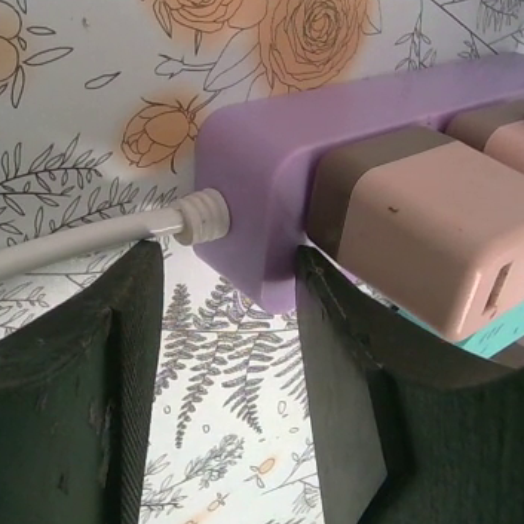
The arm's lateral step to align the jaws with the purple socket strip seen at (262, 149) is 0.8 cm to the right.
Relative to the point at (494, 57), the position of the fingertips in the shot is lower.
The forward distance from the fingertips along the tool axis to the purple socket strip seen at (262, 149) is 1.1 cm.
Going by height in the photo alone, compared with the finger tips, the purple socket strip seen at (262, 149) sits higher.
